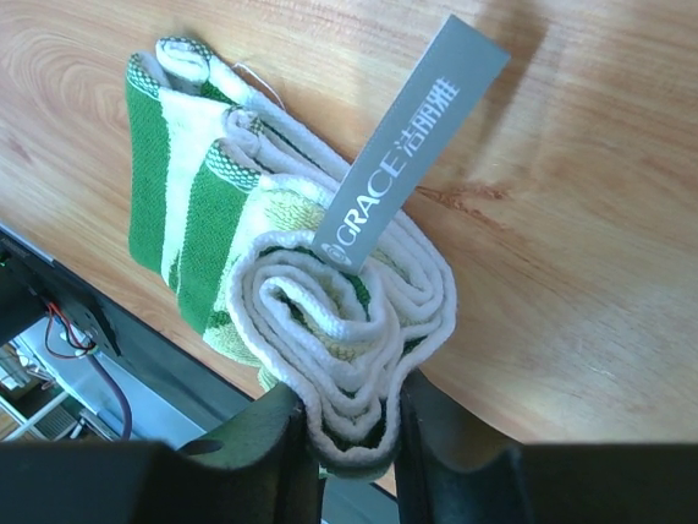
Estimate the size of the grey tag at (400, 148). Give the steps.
True size ≈ 5.5 cm
Opposite edges: (323, 258), (482, 34)
Size in pixels = √((482 - 323)² + (258 - 34)²) = 275 px
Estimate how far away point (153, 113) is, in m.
0.136
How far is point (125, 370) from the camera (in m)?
0.441
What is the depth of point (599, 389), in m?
0.122
